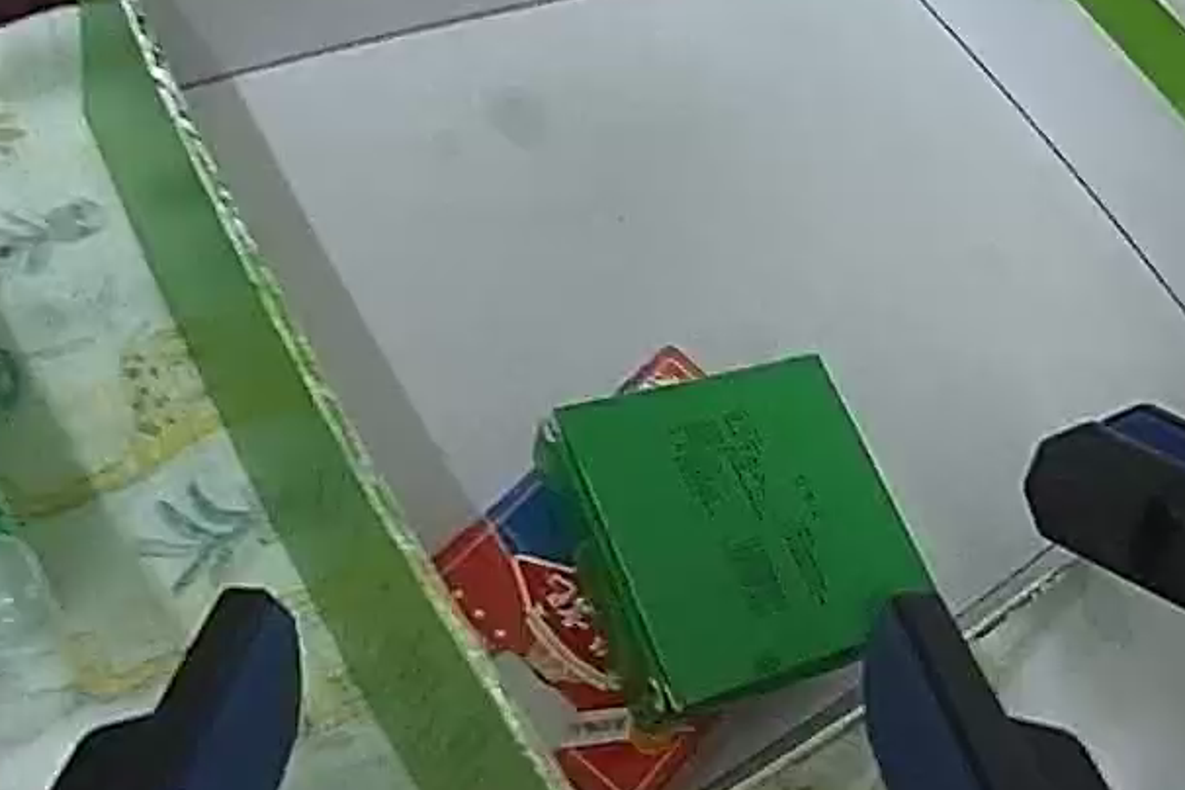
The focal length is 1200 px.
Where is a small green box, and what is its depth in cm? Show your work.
Position in the image: (740, 521)
Edge pixels: (682, 384), (794, 678)
Apparent span = sqrt((794 - 682)^2 + (678 - 384)^2) = 315 px
Physical span: about 5.9 cm
Distance = focal length * physical span / apparent span = 1200 * 5.9 / 315 = 22.5 cm
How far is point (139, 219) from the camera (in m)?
0.246
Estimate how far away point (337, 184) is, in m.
0.278
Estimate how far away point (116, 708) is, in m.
0.198
